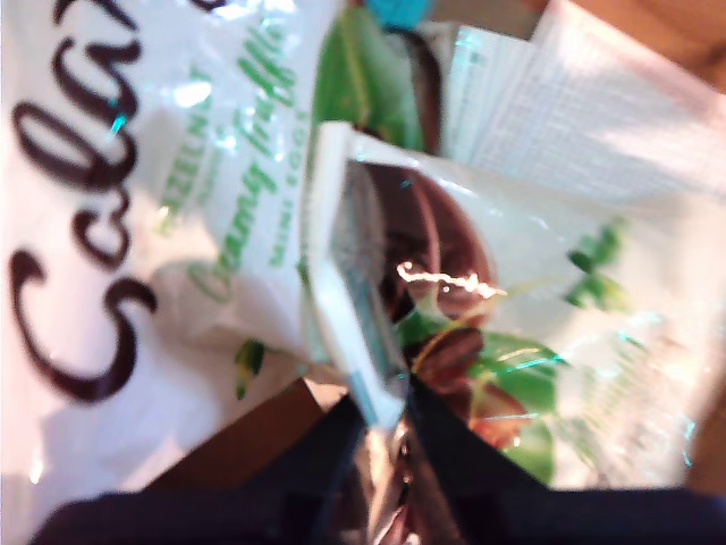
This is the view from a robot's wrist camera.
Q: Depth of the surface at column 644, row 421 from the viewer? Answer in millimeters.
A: 172 millimeters
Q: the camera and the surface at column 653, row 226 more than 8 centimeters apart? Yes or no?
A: yes
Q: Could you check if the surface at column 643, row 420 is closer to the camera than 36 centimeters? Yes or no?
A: yes
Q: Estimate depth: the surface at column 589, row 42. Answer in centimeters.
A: 15.6 centimeters
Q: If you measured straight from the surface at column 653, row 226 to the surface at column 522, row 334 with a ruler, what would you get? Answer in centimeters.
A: 5.7 centimeters
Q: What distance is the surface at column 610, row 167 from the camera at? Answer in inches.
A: 6.4 inches
